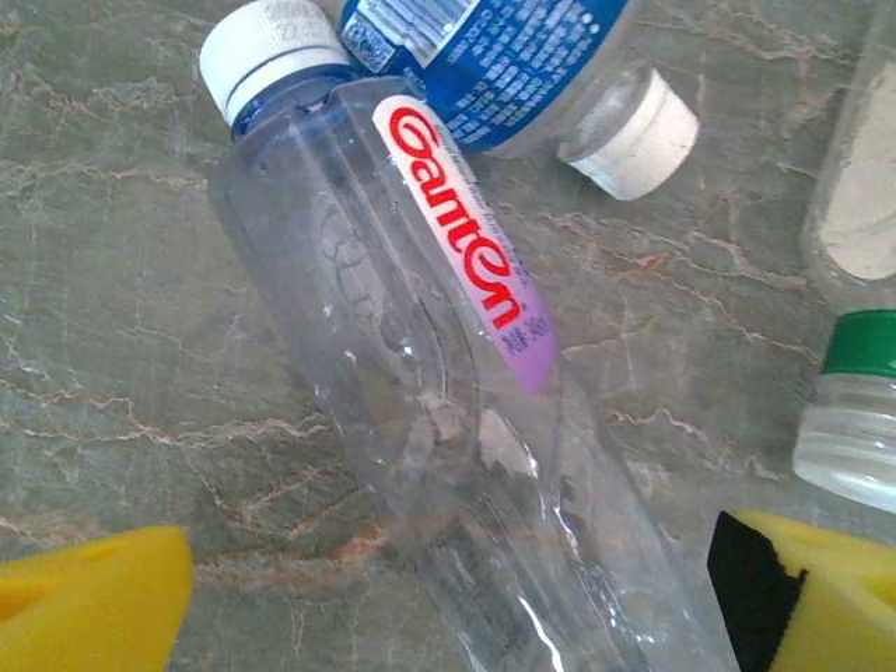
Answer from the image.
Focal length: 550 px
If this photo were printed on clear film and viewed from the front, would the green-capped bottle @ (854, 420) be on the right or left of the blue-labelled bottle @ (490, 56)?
Right.
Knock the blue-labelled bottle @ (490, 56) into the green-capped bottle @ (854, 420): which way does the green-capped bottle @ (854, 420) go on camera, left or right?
Right.
